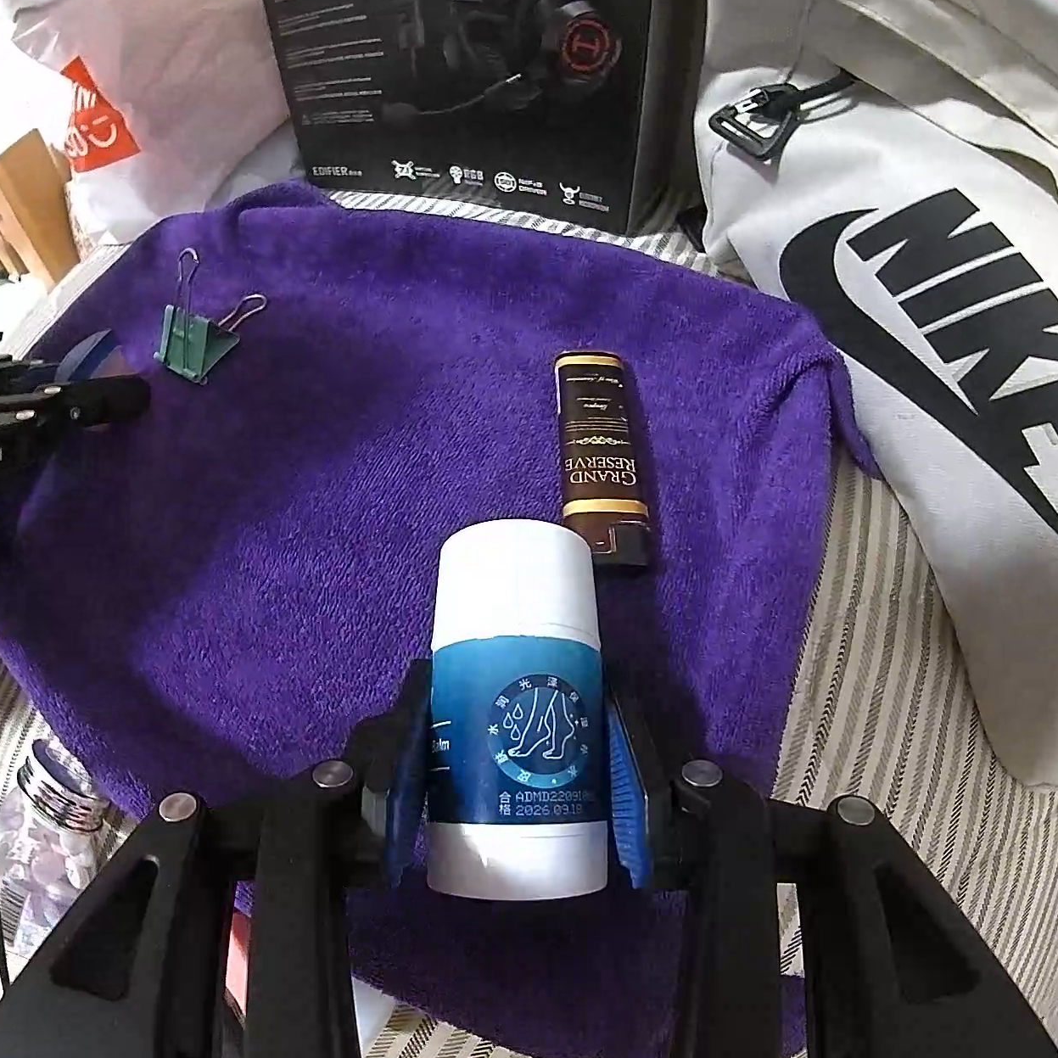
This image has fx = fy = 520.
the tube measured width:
2.2 centimeters
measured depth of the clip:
17.2 centimeters
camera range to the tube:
14.5 centimeters
